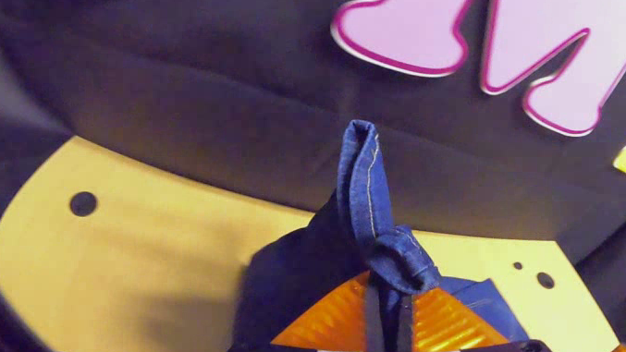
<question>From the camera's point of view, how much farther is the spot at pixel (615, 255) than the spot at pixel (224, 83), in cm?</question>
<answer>16</answer>
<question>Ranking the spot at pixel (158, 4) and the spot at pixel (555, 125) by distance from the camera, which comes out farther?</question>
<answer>spot at pixel (555, 125)</answer>
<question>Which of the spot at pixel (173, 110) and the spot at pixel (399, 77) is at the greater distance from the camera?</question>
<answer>spot at pixel (173, 110)</answer>
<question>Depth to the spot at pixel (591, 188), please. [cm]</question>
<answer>35</answer>
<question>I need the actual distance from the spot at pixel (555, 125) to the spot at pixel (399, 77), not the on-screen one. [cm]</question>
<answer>21</answer>
